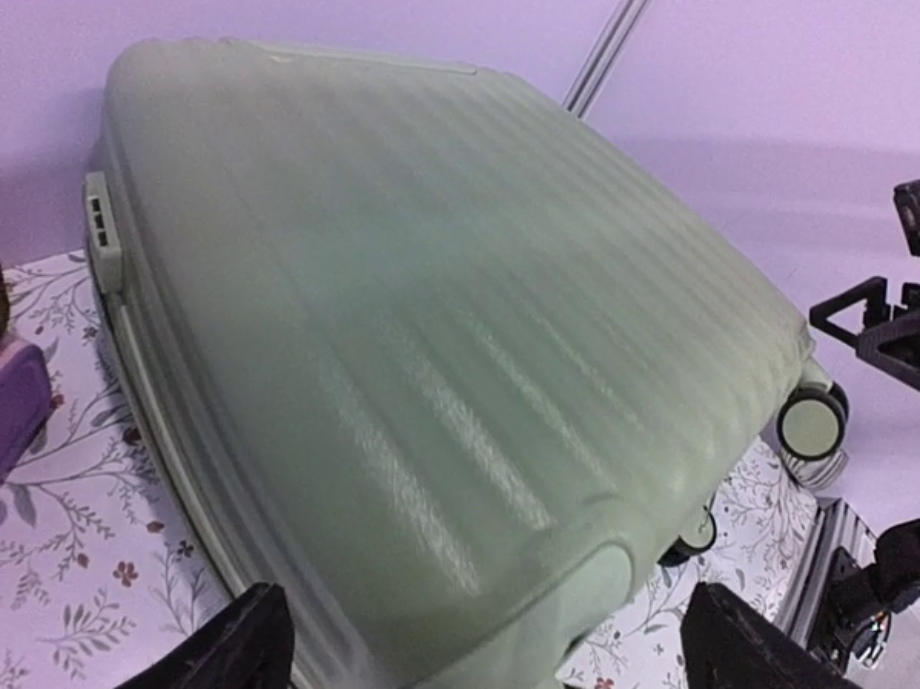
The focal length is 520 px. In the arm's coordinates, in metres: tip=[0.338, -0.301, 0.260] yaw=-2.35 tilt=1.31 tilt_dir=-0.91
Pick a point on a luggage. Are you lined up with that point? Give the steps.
Luggage: pixel (415, 375)
Where the gripper would land if it went straight down: (457, 637)
Gap right in the picture ≈ -0.017 m
Gap up in the picture ≈ 0.072 m
Picture right, in the arm's axes = (cos(yaw), sin(yaw)) = (cos(-2.35), sin(-2.35)) = (-0.703, -0.711)
Picture up, in the arm's axes = (-sin(yaw), cos(yaw)) = (0.711, -0.703)
Move = gap right * picture right + gap up * picture up = -0.017 * (-0.703, -0.711) + 0.072 * (0.711, -0.703) = (0.063, -0.039) m
Target = tip + move = (0.338, -0.301) + (0.063, -0.039) = (0.401, -0.340) m
Distance to move = sqrt(0.063^2 + (-0.039)^2) = 0.074 m
Lined up (within 0.02 m)? 0.074 >= 0.02, so no
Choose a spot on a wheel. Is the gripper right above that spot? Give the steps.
Wheel: pixel (811, 421)
Where the gripper would land if it went straight down: (457, 637)
Gap right in the picture ≈ 0.282 m
Gap up in the picture ≈ 0.176 m
Picture right, in the arm's axes = (cos(yaw), sin(yaw)) = (cos(-2.35), sin(-2.35)) = (-0.703, -0.711)
Picture up, in the arm's axes = (-sin(yaw), cos(yaw)) = (0.711, -0.703)
Move = gap right * picture right + gap up * picture up = 0.282 * (-0.703, -0.711) + 0.176 * (0.711, -0.703) = (-0.073, -0.324) m
Target = tip + move = (0.338, -0.301) + (-0.073, -0.324) = (0.265, -0.625) m
Distance to move = sqrt((-0.073)^2 + (-0.324)^2) = 0.332 m
Lined up (within 0.02 m)? 0.332 >= 0.02, so no
